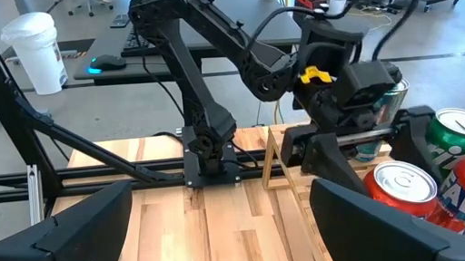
### Laying a cloth over one half of the frame, right or left, which half leaves the lid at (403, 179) covered?
Right

### Suppose the robot wants the lid to leave its view as fast as possible. Should it rotate the camera right or left?
Left

